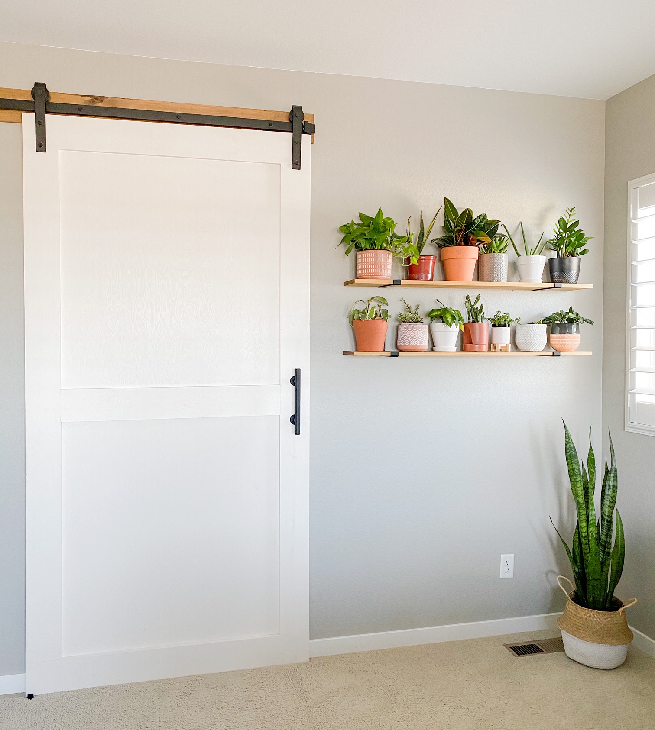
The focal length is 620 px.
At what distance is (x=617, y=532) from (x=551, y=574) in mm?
461

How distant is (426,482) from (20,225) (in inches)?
74.9

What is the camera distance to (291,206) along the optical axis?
2.45 m

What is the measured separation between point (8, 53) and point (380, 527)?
2320 mm

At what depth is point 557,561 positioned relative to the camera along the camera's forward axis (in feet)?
9.28

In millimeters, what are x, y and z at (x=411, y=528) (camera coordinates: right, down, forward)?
(361, 705, 2656)

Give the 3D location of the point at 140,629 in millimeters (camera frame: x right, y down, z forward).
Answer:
(-725, 1027, 2389)

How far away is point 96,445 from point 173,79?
143 cm

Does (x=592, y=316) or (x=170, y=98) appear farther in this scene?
(x=592, y=316)

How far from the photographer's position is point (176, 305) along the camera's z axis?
2.38 m

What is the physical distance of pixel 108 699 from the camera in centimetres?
225

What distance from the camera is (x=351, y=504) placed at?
259 cm

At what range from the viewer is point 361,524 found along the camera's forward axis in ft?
8.55

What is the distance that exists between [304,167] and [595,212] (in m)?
1.36

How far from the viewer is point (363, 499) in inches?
103

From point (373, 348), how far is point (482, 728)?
1395 millimetres

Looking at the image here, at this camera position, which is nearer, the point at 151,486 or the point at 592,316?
the point at 151,486

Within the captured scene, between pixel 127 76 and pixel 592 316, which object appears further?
pixel 592 316

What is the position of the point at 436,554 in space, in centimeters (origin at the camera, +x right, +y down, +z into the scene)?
(47, 83, 268)

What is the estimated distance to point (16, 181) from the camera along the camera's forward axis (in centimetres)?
225

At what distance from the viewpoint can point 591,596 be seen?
247cm
